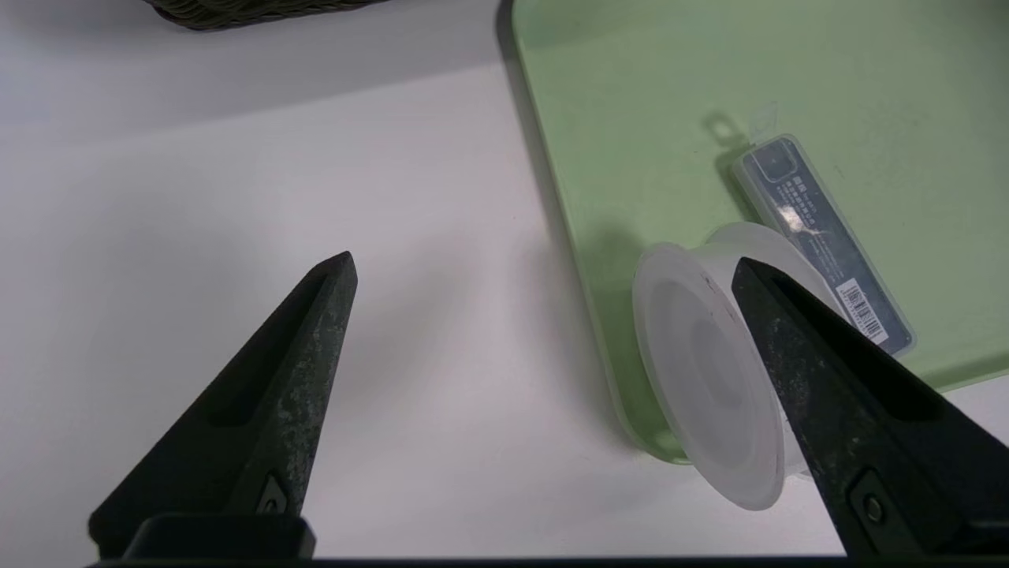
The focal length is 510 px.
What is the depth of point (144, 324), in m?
0.24
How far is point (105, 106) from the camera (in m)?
0.26
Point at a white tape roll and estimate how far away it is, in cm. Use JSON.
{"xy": [702, 361], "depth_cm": 21.0}
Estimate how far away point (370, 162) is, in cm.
26.1
